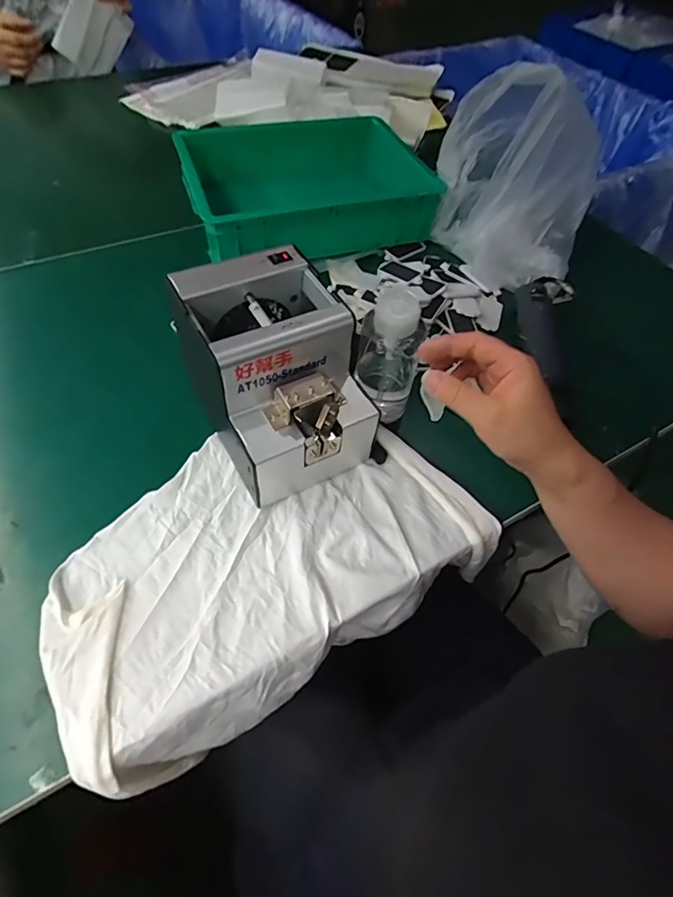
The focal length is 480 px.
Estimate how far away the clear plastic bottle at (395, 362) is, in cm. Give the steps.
Edge pixels: (414, 293), (381, 421)
True size ≈ 13.4 cm
Size in pixels = √((414 − 381)² + (421 − 293)²) = 132 px
Depth = focal length × true size / size in pixels = 480 × 13.4 / 132 = 48.7 cm
